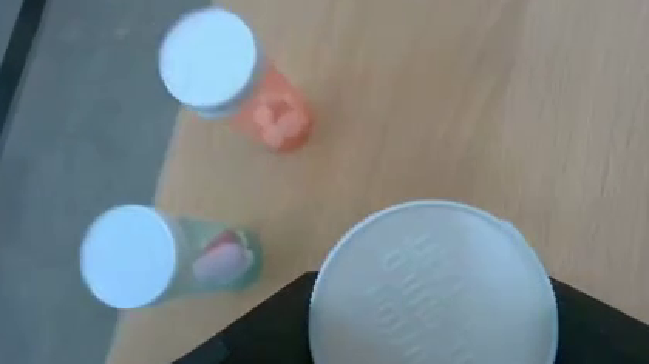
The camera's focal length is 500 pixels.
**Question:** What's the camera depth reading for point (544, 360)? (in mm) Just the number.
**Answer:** 79

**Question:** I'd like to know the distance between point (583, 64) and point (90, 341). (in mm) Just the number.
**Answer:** 1121

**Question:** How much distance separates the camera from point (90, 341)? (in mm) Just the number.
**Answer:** 1060

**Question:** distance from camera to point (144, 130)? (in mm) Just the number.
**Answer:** 1094

